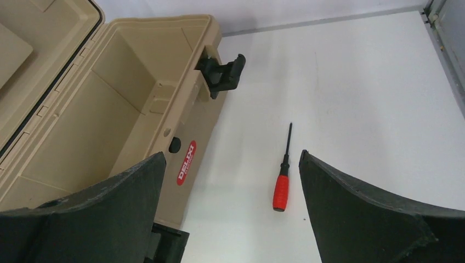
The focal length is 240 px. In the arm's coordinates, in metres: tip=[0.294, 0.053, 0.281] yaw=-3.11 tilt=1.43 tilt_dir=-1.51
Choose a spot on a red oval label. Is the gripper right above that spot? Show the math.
Red oval label: pixel (185, 162)
Going straight down, the gripper lands at: (276, 226)
Offset right in the picture ≈ -0.132 m
Offset up in the picture ≈ 0.093 m
Picture right, in the arm's axes = (cos(yaw), sin(yaw)) = (cos(-3.11), sin(-3.11)) = (-1.000, -0.032)
Picture up, in the arm's axes = (-sin(yaw), cos(yaw)) = (0.032, -1.000)
Move = offset right × picture right + offset up × picture up = -0.132 × (-1.000, -0.032) + 0.093 × (0.032, -1.000) = (0.135, -0.089) m
Goal = tip + move = (0.294, 0.053) + (0.135, -0.089) = (0.429, -0.036) m
Distance to move = √(0.135² + (-0.089)²) = 0.162 m
Lined up (within 0.02 m)? 0.162 ≥ 0.02, so no
